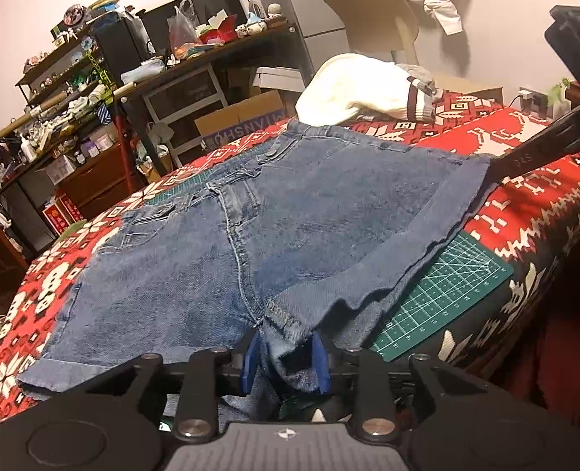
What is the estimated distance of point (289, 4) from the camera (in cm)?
131.0

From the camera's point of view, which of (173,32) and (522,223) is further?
(173,32)

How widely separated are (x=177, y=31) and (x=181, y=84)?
0.383 meters

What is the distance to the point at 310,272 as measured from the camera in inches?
9.32

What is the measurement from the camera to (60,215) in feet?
5.497

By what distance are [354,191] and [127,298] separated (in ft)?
0.815

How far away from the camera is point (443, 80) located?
31.59 inches

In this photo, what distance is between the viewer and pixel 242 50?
1.585 meters

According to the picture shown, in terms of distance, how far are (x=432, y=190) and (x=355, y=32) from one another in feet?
2.290

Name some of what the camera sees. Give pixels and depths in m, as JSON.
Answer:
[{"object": "green gridded cutting mat", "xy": [447, 293], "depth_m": 0.195}, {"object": "blue denim shorts", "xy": [288, 239], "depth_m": 0.275}]

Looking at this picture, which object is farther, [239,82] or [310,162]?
[239,82]

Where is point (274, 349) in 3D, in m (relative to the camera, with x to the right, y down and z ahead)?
(-0.009, 0.064, 0.169)

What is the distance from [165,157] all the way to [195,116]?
13.58 inches

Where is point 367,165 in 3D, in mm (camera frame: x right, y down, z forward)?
(85, -78, 335)

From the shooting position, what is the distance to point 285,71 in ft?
5.028

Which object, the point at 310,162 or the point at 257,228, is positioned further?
the point at 310,162

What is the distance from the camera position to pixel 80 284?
0.324m

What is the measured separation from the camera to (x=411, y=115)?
1.418ft
